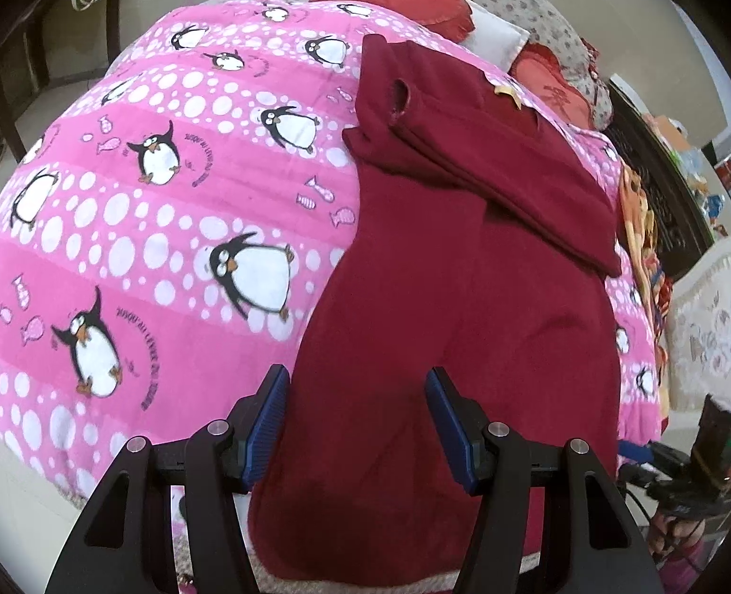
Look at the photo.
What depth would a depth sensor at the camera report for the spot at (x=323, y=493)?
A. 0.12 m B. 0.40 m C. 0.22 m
A
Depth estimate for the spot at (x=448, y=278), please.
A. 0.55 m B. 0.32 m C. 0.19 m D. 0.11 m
C
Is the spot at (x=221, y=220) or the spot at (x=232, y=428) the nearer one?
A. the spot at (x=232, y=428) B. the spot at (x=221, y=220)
A
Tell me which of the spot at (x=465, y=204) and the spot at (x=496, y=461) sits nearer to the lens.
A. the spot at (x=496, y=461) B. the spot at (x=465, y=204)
A
